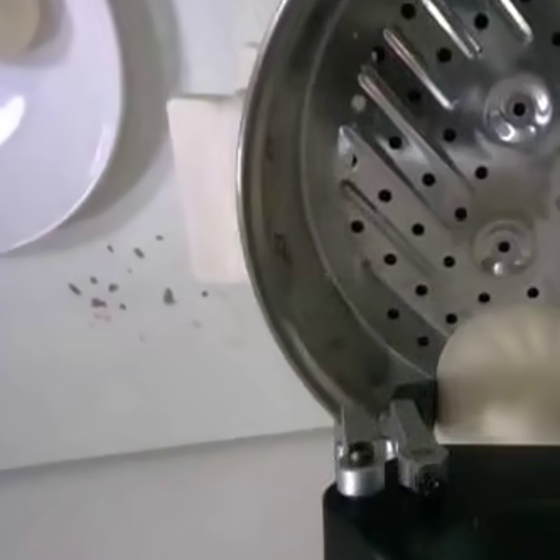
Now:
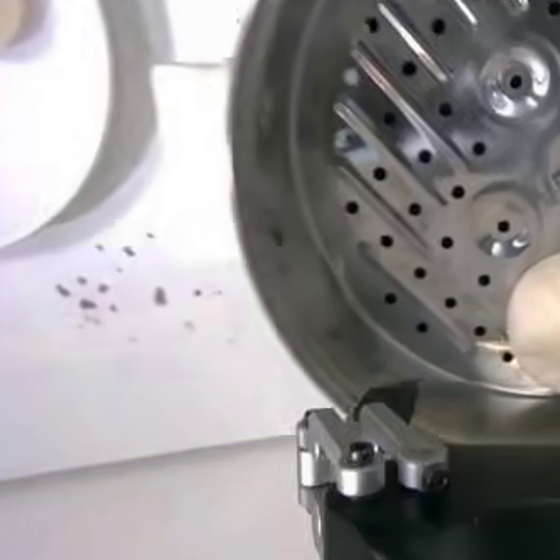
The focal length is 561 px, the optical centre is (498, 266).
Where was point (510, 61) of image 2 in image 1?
[513, 90]
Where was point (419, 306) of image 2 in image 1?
[420, 321]
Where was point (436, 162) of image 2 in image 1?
[439, 185]
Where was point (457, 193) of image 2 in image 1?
[460, 214]
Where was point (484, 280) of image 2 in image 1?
[484, 298]
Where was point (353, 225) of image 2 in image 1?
[358, 243]
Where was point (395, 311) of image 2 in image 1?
[397, 325]
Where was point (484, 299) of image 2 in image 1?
[484, 315]
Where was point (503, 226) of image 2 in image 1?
[504, 247]
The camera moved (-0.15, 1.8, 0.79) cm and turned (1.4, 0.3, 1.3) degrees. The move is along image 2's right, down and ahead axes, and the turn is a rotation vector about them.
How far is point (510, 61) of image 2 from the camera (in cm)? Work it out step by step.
Match in image 1: (513, 90)
Lens distortion: small
With the camera's turn undone = (513, 90) rotated by (-1.4, -0.3, -1.3) degrees = (506, 105)
Shift in y = 105 − 61 = 44 px
Pixels from centre = 105 − 266 = -161 px
Depth = (focal length × move down − pixels from centre × move ahead) ÷ shift = (561 × 1.8 − (-161) × 0.79) ÷ 44 = (1009.8 − (-127.19)) ÷ 44 = 1136.99 ÷ 44 = 25.8 cm
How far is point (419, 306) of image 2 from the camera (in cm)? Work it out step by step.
Match in image 1: (420, 321)
Lens distortion: small
With the camera's turn undone = (420, 321) rotated by (-1.4, -0.3, -1.3) degrees = (418, 337)
Shift in y = 337 − 306 = 31 px
Pixels from centre = 337 − 266 = 71 px
Depth = (focal length × move down − pixels from centre × move ahead) ÷ shift = (561 × 1.8 − 71 × 0.79) ÷ 31 = (1009.8 − 56.09) ÷ 31 = 953.71 ÷ 31 = 30.8 cm
